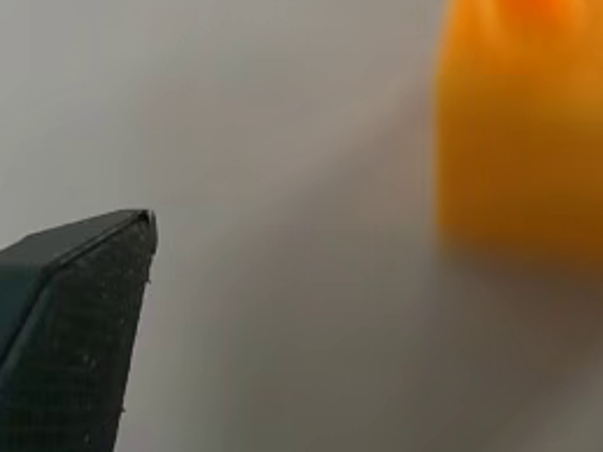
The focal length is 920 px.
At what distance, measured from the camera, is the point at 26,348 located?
7.0 centimetres

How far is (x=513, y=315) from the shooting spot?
107mm

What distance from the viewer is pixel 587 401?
0.101 m

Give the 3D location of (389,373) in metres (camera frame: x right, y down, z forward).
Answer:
(0.010, 0.017, 0.106)

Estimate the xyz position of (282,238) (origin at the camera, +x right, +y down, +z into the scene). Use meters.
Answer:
(-0.002, 0.002, 0.116)

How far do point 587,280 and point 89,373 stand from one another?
0.058 metres

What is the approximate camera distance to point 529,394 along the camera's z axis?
0.102m

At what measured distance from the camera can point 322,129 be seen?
0.121 meters

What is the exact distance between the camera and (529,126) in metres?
0.088

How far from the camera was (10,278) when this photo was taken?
7.5 cm

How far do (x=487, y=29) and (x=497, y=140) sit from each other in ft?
0.037

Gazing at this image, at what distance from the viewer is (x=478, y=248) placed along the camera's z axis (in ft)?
0.368

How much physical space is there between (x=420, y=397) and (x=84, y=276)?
4.2cm

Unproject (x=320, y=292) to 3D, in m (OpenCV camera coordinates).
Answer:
(0.002, 0.008, 0.112)

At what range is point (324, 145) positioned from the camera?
120 millimetres
